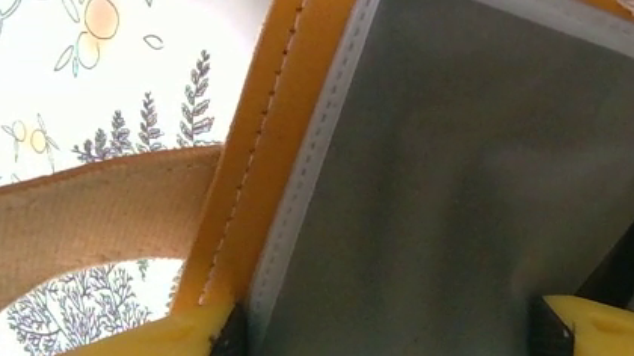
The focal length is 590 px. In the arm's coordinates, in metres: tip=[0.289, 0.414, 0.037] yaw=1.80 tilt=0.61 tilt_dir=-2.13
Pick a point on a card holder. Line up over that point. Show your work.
Card holder: pixel (287, 94)
Going straight down, the gripper lands at: (392, 326)
Error right in the picture ≈ -0.006 m
Error up in the picture ≈ 0.037 m
Picture right, in the arm's axes = (cos(yaw), sin(yaw)) = (cos(1.80), sin(1.80)) = (-0.227, 0.974)
Picture up, in the arm's axes = (-sin(yaw), cos(yaw)) = (-0.974, -0.227)
Move = error right * picture right + error up * picture up = -0.006 * (-0.227, 0.974) + 0.037 * (-0.974, -0.227) = (-0.035, -0.014) m
Target = tip + move = (0.289, 0.414) + (-0.035, -0.014) = (0.254, 0.400) m
Length of the move = sqrt((-0.035)^2 + (-0.014)^2) = 0.038 m
Already lined up (within 0.02 m)? 0.038 >= 0.02, so no
